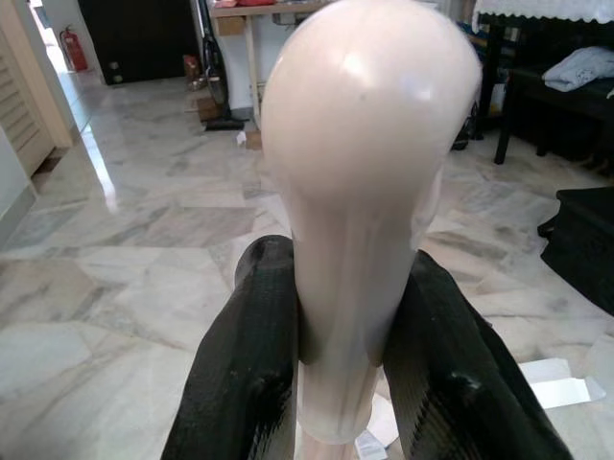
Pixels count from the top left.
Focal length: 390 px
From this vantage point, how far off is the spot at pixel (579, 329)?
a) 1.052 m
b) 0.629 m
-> a
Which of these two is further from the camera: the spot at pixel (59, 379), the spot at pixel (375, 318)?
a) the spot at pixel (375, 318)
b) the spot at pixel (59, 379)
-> b
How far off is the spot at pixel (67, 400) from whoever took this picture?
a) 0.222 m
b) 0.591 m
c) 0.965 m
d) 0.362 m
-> c
